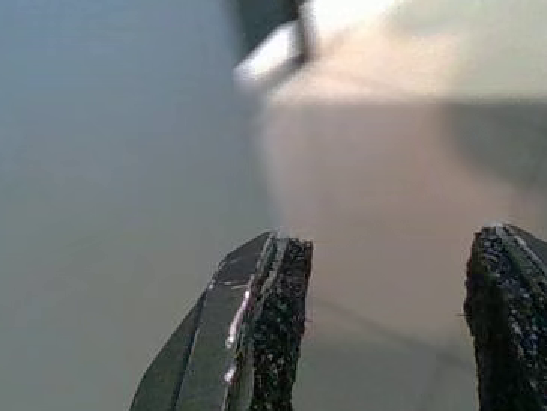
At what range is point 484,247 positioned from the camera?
9.9cm

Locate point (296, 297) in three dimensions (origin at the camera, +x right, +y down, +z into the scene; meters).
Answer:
(0.004, 0.015, 0.101)

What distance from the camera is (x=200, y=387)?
7.3cm

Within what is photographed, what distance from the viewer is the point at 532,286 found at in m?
0.083

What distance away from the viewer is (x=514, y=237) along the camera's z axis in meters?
0.098

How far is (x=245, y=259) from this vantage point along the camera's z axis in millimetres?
97

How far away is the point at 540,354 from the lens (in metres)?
0.074

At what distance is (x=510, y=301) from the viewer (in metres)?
0.083

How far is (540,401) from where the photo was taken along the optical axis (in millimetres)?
70

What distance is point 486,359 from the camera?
9.0cm
